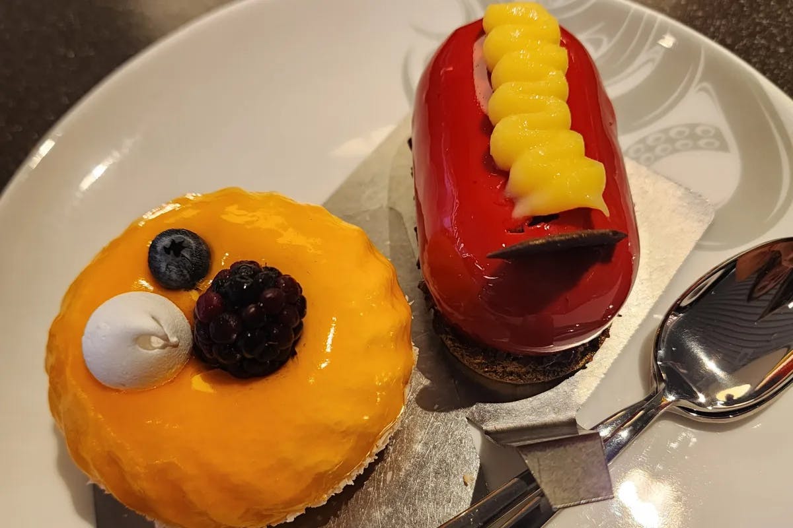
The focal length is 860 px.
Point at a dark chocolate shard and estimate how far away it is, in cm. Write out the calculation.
Position in the image: (559, 244)
Edges: (488, 255), (626, 234)
Size in the image = √((626 - 488)² + (255 - 234)²) = 140 px
True size ≈ 2.9 cm
Depth = focal length × true size / size in the image = 860 × 2.9 / 140 = 17.8 cm
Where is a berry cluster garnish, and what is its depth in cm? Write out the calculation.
Position in the image: (249, 320)
Edges: (214, 365), (283, 274)
Size in the image = √((283 - 214)² + (365 - 274)²) = 114 px
True size ≈ 2.4 cm
Depth = focal length × true size / size in the image = 860 × 2.4 / 114 = 18.1 cm
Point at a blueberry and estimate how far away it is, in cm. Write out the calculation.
Position in the image: (178, 259)
Edges: (154, 237), (199, 279)
Size in the image = √((199 - 154)² + (279 - 237)²) = 62 px
True size ≈ 1.4 cm
Depth = focal length × true size / size in the image = 860 × 1.4 / 62 = 19.4 cm
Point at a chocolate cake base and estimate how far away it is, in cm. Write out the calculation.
Position in the image: (508, 360)
Edges: (435, 332), (583, 366)
Size in the image = √((583 - 435)² + (366 - 332)²) = 152 px
True size ≈ 3.9 cm
Depth = focal length × true size / size in the image = 860 × 3.9 / 152 = 22.1 cm
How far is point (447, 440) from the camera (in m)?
0.222
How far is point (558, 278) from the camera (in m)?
0.191
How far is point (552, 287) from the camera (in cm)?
19.2
